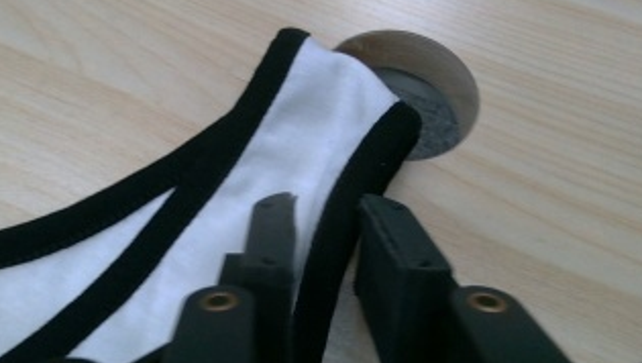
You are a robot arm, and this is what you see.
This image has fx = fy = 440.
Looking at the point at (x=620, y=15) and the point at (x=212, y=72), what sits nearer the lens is the point at (x=212, y=72).
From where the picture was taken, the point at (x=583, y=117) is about 0.143 m away.
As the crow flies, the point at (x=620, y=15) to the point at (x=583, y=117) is 0.049 m.
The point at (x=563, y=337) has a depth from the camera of 0.112 m.
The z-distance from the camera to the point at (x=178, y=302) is 0.088 m.
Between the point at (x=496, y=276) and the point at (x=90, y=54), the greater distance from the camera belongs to the point at (x=90, y=54).
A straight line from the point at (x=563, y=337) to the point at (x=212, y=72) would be 0.122 m long.
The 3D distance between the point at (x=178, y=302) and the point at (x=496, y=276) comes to 0.080 m.
